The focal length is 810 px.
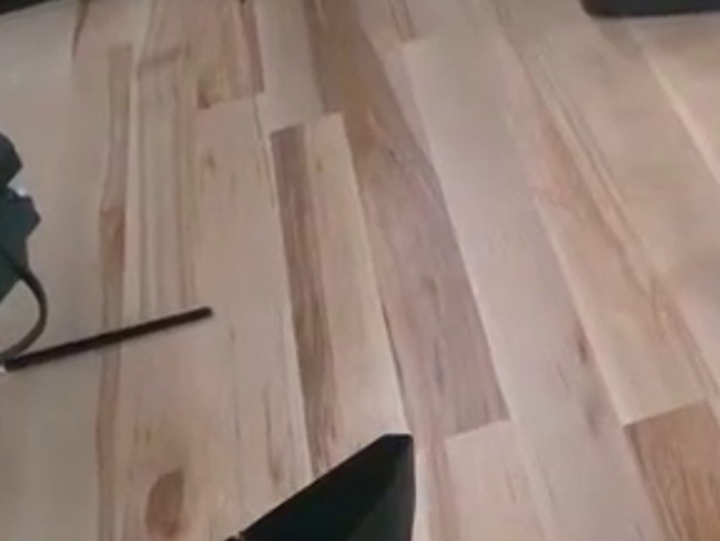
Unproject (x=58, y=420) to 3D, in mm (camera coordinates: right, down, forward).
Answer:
(-140, 72, 411)

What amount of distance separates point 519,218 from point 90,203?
0.833 feet

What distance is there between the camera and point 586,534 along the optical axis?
298 millimetres

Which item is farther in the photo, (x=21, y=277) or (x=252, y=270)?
(x=252, y=270)

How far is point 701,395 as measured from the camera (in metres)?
0.319

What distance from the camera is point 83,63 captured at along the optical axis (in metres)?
0.603

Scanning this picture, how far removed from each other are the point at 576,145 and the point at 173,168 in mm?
237

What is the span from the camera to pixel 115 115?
1.815 feet

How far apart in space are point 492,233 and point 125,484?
206mm

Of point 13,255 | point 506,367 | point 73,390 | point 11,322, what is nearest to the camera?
point 506,367

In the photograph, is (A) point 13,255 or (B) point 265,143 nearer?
(A) point 13,255

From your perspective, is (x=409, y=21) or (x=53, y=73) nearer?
(x=409, y=21)

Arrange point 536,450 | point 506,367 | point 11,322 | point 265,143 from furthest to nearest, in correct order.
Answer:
point 265,143, point 11,322, point 506,367, point 536,450

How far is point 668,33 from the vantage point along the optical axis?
46.1cm

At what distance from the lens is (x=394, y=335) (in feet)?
1.262

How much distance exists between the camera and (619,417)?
0.324 m

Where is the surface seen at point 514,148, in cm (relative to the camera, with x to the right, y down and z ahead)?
(8.5, -6.6, 43.8)

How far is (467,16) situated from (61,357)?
31.2 centimetres

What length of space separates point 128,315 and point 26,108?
0.218 metres

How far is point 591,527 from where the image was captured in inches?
11.78

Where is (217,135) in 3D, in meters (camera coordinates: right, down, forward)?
(-0.081, -0.080, 0.513)

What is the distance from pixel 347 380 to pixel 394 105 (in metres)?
0.185

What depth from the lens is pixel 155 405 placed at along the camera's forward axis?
399mm
